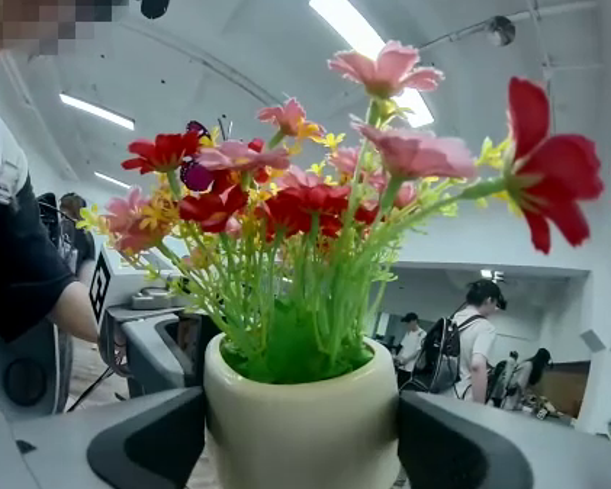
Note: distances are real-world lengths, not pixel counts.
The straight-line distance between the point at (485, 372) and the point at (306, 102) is 3.05m.
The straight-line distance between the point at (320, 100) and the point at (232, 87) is 1.22m.
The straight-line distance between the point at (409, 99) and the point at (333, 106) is 1.19m.
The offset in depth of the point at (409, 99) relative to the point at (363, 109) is -0.86m.
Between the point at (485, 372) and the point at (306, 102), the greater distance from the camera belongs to the point at (306, 102).
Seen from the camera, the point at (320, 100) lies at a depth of 2.42m.
